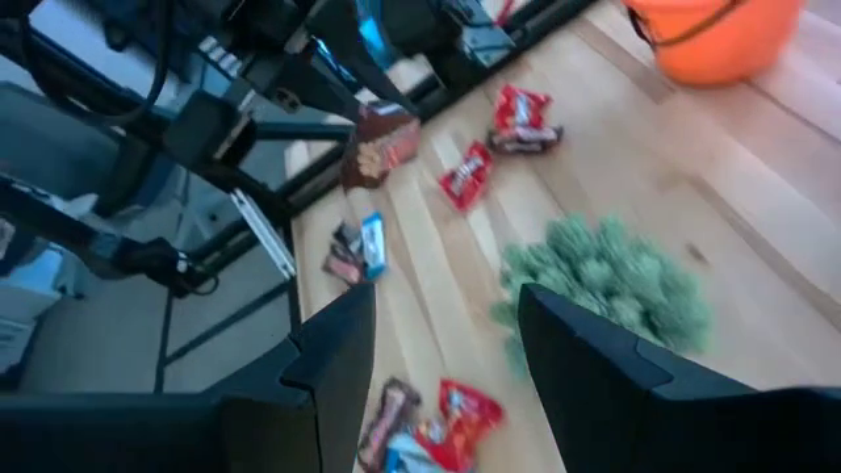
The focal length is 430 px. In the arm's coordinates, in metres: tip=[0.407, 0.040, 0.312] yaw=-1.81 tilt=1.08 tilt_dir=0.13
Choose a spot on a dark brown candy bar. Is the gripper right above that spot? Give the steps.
Dark brown candy bar: pixel (401, 398)
Going straight down, the gripper lands at: (661, 455)
Offset right in the image ≈ -0.223 m
Offset up in the image ≈ 0.064 m
Image right, in the arm's axes = (cos(yaw), sin(yaw)) = (cos(-1.81), sin(-1.81)) = (-0.237, -0.972)
Image up, in the arm's axes = (-sin(yaw), cos(yaw)) = (0.972, -0.237)
Move = offset right * image right + offset up * image up = -0.223 * (-0.237, -0.972) + 0.064 * (0.972, -0.237) = (0.115, 0.202) m
New position = tip + move = (0.407, 0.040) + (0.115, 0.202) = (0.522, 0.242) m
Distance to move = sqrt(0.115^2 + 0.202^2) = 0.232 m
Lined up (within 0.02 m)? 0.232 >= 0.02, so no
